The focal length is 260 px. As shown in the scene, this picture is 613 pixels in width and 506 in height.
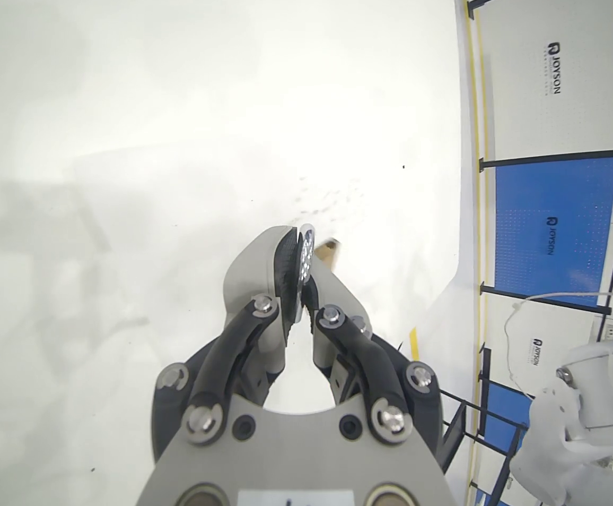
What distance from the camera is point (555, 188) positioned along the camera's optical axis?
2041 mm

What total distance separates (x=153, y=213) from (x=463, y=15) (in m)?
2.91

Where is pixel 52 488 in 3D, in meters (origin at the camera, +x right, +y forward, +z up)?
(-0.156, 0.133, -0.144)

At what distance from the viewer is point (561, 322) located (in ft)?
8.07

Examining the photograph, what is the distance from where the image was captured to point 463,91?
2.02 m

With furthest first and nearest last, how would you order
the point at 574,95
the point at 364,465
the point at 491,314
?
the point at 491,314
the point at 574,95
the point at 364,465

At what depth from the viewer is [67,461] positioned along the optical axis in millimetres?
138

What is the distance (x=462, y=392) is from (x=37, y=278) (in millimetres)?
4204

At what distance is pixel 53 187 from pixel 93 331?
8.1 centimetres

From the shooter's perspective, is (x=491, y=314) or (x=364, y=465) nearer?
(x=364, y=465)

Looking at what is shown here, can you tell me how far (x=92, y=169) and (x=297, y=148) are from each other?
0.14 meters

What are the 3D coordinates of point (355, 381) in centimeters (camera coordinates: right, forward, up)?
(1.5, 7.8, -4.0)

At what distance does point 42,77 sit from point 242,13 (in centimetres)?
13.2

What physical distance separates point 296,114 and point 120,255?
0.554 ft

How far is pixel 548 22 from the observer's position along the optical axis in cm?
158.0

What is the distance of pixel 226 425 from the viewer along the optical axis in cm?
6.1

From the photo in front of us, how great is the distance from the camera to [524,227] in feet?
7.70

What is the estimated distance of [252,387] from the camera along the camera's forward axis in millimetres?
85

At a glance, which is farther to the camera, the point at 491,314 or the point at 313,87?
the point at 491,314

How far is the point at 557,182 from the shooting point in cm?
201.3

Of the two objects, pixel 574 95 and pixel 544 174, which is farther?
pixel 544 174

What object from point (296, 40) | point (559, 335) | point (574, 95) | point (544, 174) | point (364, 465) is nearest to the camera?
point (364, 465)

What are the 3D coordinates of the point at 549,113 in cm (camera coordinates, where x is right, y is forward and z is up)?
(190.5, 183.8, 108.9)
